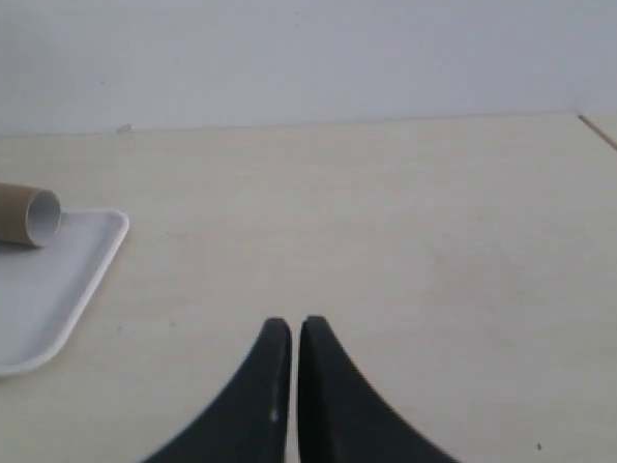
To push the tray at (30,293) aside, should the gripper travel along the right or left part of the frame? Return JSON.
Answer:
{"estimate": "left"}
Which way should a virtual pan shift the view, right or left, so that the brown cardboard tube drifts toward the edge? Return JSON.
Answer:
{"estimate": "right"}
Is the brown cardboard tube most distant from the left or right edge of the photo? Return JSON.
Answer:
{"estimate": "right"}
